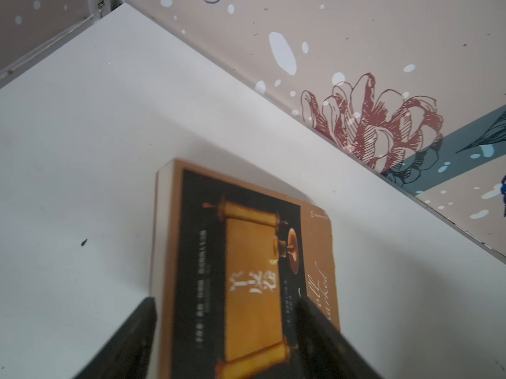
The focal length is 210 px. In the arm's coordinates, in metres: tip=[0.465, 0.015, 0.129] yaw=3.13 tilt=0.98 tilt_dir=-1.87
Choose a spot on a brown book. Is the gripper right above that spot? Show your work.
Brown book: at (222, 275)
Where the gripper would land: (205, 303)
Gap right in the picture ≈ 0.013 m
Gap up in the picture ≈ 0.014 m
Picture right, in the arm's axes = (cos(yaw), sin(yaw)) = (cos(3.13), sin(3.13)) = (-1.000, 0.012)
Picture up, in the arm's axes = (-sin(yaw), cos(yaw)) = (-0.012, -1.000)
Move = gap right * picture right + gap up * picture up = 0.013 * (-1.000, 0.012) + 0.014 * (-0.012, -1.000) = (-0.013, -0.014) m
Goal = tip + move = (0.465, 0.015) + (-0.013, -0.014) = (0.452, 0.001) m
Distance to move = sqrt((-0.013)^2 + (-0.014)^2) = 0.019 m
Lined up (within 0.02 m)? 0.019 < 0.02, so yes
